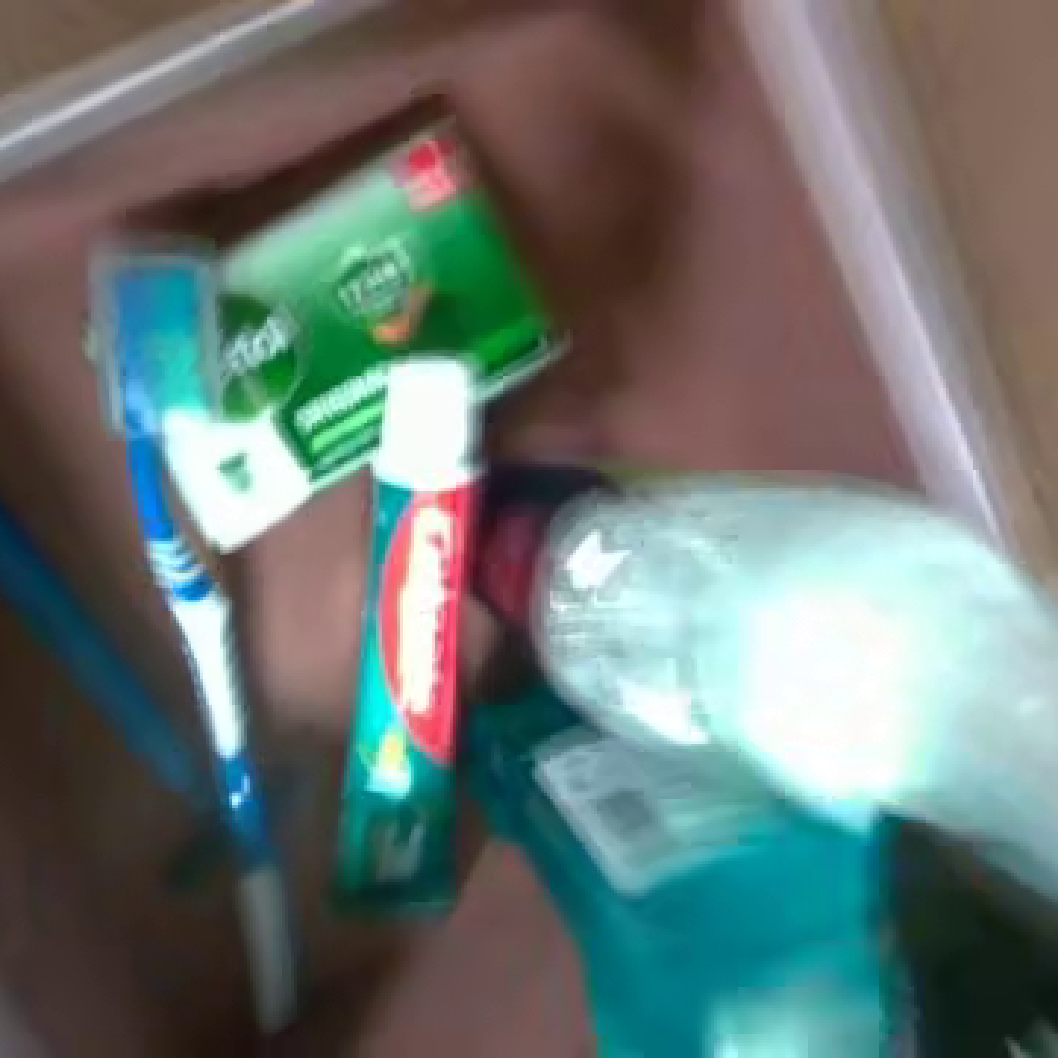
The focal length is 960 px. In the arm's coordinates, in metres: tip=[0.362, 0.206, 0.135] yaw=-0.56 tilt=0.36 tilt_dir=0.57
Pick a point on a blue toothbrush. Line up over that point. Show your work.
Blue toothbrush: at (189, 589)
Spot straight below the gripper: (307, 604)
Error right in the picture: about -0.027 m
Error up in the picture: about 0.009 m
Picture right, in the arm's axes = (cos(yaw), sin(yaw)) = (cos(-0.56), sin(-0.56)) = (0.847, -0.531)
Picture up, in the arm's axes = (-sin(yaw), cos(yaw)) = (0.531, 0.847)
Move = error right * picture right + error up * picture up = -0.027 * (0.847, -0.531) + 0.009 * (0.531, 0.847) = (-0.018, 0.022) m
Target = tip + move = (0.362, 0.206) + (-0.018, 0.022) = (0.344, 0.228) m
Distance to move = sqrt((-0.018)^2 + 0.022^2) = 0.028 m
Lined up already (within 0.02 m)? 0.028 >= 0.02, so no
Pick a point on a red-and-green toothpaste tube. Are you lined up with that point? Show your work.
Red-and-green toothpaste tube: at (409, 648)
Spot straight below the gripper: (307, 604)
Error right in the picture: about 0.020 m
Error up in the picture: about -0.004 m
Picture right, in the arm's axes = (cos(yaw), sin(yaw)) = (cos(-0.56), sin(-0.56)) = (0.847, -0.531)
Picture up, in the arm's axes = (-sin(yaw), cos(yaw)) = (0.531, 0.847)
Move = error right * picture right + error up * picture up = 0.020 * (0.847, -0.531) + (-0.004) * (0.531, 0.847) = (0.015, -0.014) m
Target = tip + move = (0.362, 0.206) + (0.015, -0.014) = (0.377, 0.192) m
Distance to move = sqrt(0.015^2 + (-0.014)^2) = 0.021 m
Lined up (within 0.02 m)? 0.021 >= 0.02, so no
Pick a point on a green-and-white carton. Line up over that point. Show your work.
Green-and-white carton: at (348, 336)
Spot straight below the gripper: (307, 604)
Error right in the picture: about 0.006 m
Error up in the picture: about 0.063 m
Picture right, in the arm's axes = (cos(yaw), sin(yaw)) = (cos(-0.56), sin(-0.56)) = (0.847, -0.531)
Picture up, in the arm's axes = (-sin(yaw), cos(yaw)) = (0.531, 0.847)
Move = error right * picture right + error up * picture up = 0.006 * (0.847, -0.531) + 0.063 * (0.531, 0.847) = (0.039, 0.050) m
Target = tip + move = (0.362, 0.206) + (0.039, 0.050) = (0.401, 0.256) m
Distance to move = sqrt(0.039^2 + 0.050^2) = 0.063 m
Lined up already (within 0.02 m)? 0.063 >= 0.02, so no
